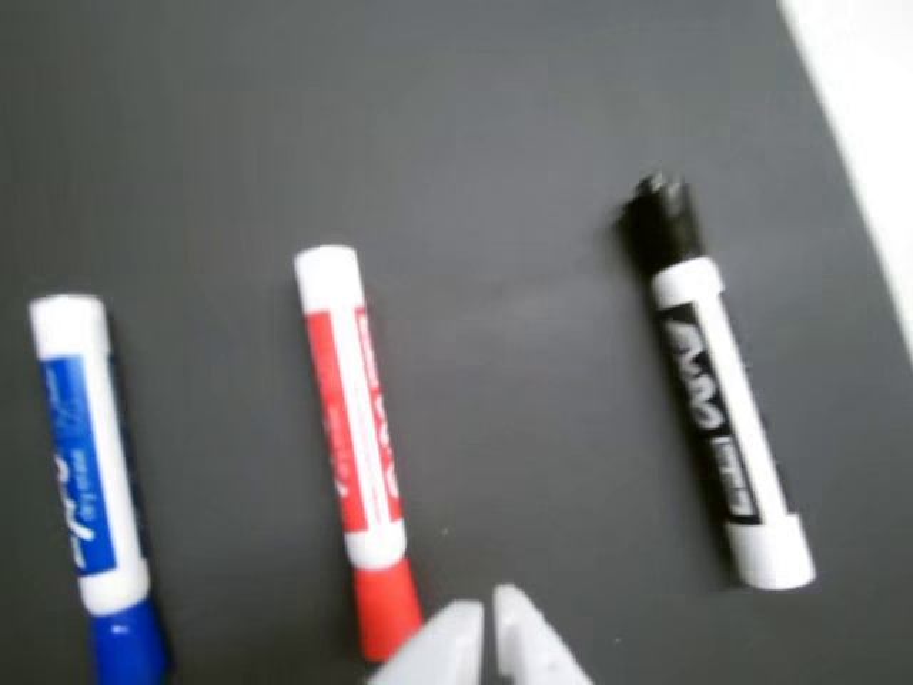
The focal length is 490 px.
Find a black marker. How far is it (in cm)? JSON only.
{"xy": [765, 534], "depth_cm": 12.5}
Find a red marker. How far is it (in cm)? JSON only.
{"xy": [328, 274], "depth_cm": 13.5}
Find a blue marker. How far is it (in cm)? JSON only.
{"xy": [67, 321], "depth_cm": 14.2}
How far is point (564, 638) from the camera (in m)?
0.141
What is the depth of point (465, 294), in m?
0.152
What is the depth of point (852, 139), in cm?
14.8
